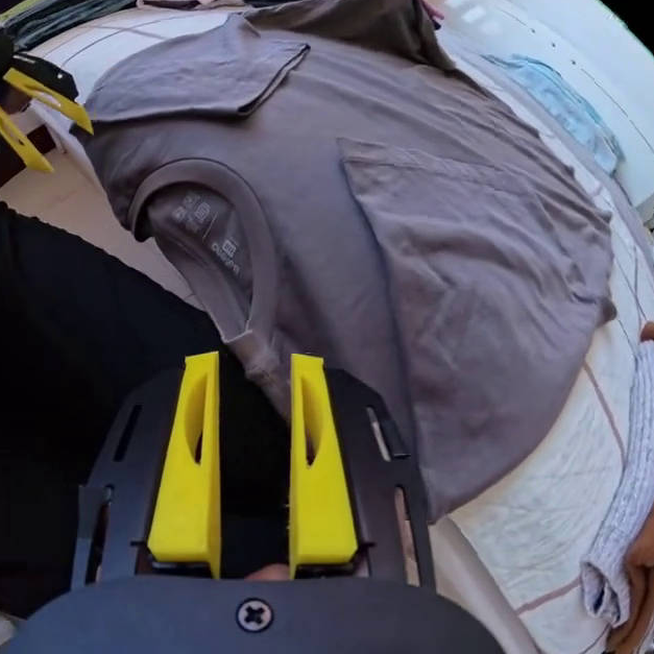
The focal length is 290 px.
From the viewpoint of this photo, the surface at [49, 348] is 137 mm away.
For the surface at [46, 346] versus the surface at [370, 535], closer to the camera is the surface at [370, 535].
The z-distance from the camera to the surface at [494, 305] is 194 mm.
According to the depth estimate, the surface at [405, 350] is 183 mm from the camera.
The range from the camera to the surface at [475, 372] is 178 mm.
